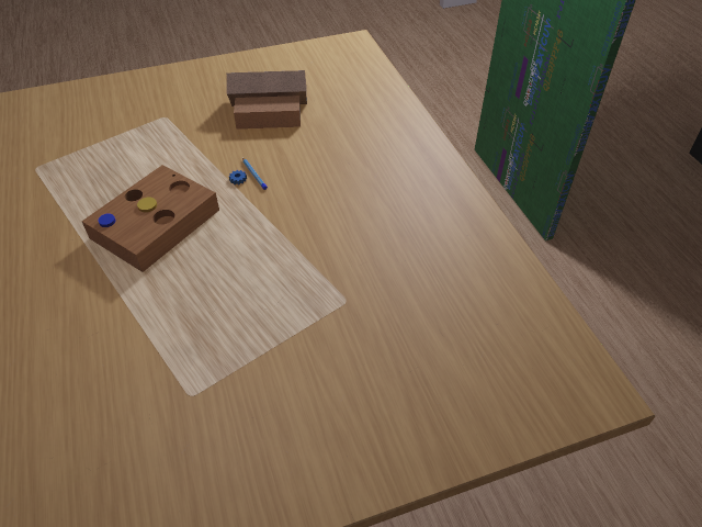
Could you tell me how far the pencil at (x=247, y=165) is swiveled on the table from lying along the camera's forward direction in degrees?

31°

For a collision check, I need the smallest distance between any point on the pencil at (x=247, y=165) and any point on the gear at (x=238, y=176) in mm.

11mm

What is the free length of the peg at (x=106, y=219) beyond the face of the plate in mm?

7mm

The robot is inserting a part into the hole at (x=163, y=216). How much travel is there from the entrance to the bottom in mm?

16mm

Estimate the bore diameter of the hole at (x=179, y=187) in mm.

37mm

